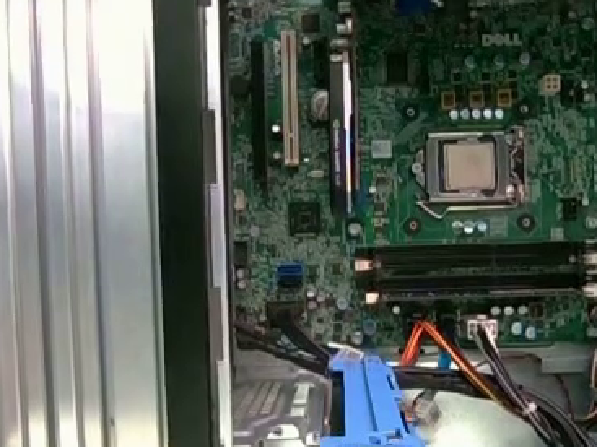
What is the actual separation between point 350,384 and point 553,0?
33.8 centimetres

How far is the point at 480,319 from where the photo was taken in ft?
1.301

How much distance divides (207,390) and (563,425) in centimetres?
21.2

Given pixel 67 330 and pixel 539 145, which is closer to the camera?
pixel 539 145

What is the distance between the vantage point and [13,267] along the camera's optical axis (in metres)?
0.456

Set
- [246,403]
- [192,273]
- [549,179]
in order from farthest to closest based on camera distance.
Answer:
[549,179], [246,403], [192,273]

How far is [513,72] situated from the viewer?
42.2 cm

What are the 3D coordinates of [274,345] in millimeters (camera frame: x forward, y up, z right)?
(377, -72, -14)

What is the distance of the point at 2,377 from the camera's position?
0.454 meters

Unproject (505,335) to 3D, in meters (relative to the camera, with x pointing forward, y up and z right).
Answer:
(0.416, -0.074, 0.137)

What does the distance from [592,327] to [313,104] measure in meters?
0.235

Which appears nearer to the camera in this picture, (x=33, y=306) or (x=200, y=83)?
(x=200, y=83)

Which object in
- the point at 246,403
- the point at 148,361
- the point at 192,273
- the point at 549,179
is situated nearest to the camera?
the point at 192,273

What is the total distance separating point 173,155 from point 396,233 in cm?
19.1

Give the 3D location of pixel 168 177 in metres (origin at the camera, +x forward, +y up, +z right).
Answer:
(0.274, 0.019, -0.054)

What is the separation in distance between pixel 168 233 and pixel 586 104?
0.296 meters

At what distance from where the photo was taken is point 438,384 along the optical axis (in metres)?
0.365

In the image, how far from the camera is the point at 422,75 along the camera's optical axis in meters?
0.425

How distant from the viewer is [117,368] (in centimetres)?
45.0

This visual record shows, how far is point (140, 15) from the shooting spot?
45.8cm

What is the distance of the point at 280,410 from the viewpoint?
0.332m

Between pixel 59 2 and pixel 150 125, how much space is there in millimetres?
107

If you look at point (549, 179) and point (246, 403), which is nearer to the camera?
point (246, 403)
